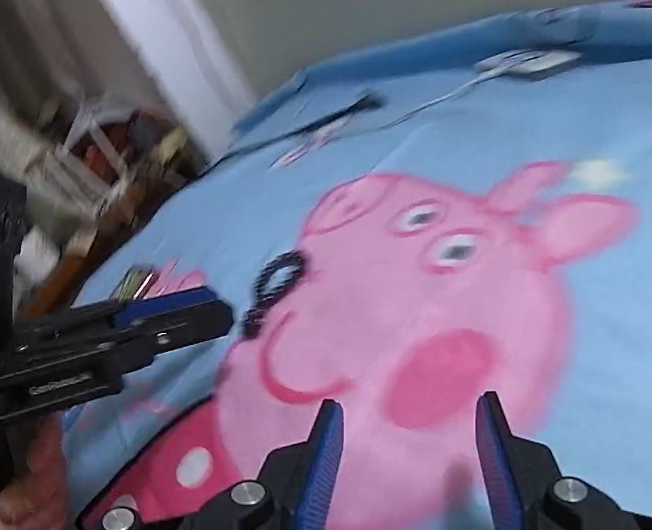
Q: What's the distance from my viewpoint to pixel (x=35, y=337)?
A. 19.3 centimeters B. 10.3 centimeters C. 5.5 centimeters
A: A
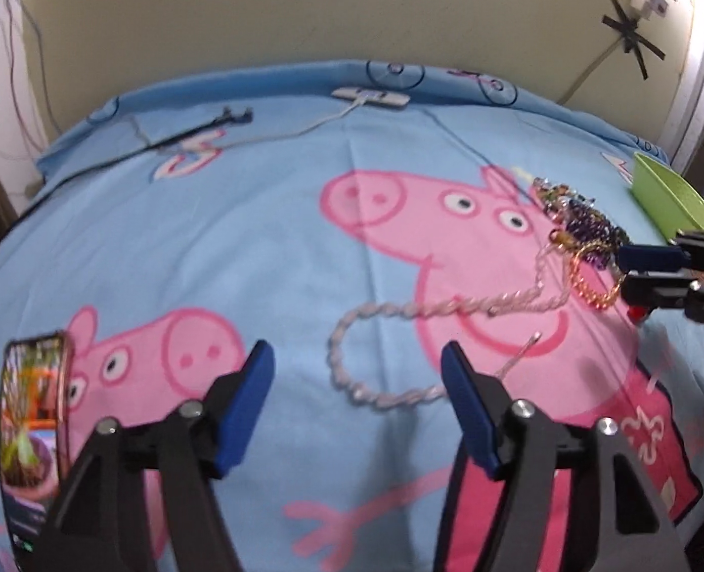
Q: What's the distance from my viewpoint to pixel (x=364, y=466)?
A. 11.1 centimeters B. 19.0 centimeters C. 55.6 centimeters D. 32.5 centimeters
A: A
